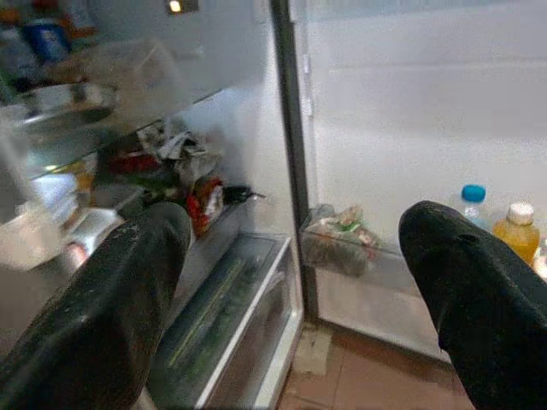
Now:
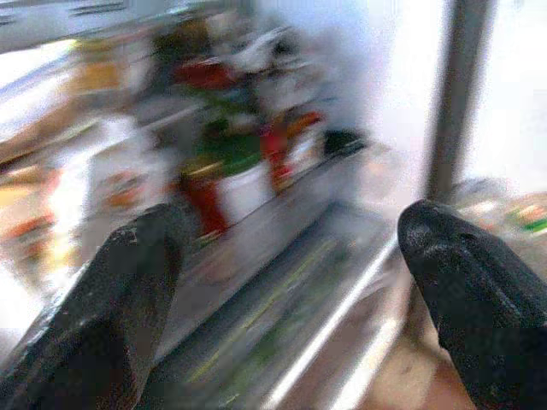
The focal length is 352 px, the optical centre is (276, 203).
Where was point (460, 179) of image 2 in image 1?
[311, 206]
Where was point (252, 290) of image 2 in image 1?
[194, 304]
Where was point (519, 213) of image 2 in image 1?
[341, 221]
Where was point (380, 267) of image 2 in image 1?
[275, 270]
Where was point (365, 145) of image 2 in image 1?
[251, 194]
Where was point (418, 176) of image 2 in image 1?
[287, 208]
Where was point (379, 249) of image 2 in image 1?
[273, 260]
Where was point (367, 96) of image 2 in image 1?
[247, 164]
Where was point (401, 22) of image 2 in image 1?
[257, 121]
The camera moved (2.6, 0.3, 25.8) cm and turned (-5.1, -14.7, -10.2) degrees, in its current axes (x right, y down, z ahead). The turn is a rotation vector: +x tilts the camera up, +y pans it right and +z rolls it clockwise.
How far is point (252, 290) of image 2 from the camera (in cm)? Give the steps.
Same point in image 1: (194, 304)
Lens distortion: small
With the camera's turn undone = (194, 304) rotated by (5.1, 14.7, 10.2) degrees = (273, 261)
Disparity in y = 261 - 290 = -29 px
Pixels from centre = 261 - 203 = 58 px
Depth = (focal length * move down - pixels from centre * move ahead) / disparity = (352 * 0.3 - 58 * 25.8) / (-29) = (105.6 - 1496.4) / (-29) = -1390.8 / (-29) = 48.0 cm
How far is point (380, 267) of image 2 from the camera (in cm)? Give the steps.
Same point in image 1: (275, 270)
Lens distortion: small
With the camera's turn undone = (275, 270) rotated by (5.1, 14.7, 10.2) degrees = (357, 246)
Disparity in x = 357 - 380 = -23 px
Pixels from centre = 357 - 276 = 81 px
Depth = (focal length * move right - pixels from centre * move ahead) / disparity = (352 * 2.6 - 81 * 25.8) / (-23) = (915.2 - 2089.8) / (-23) = -1174.6 / (-23) = 51.1 cm
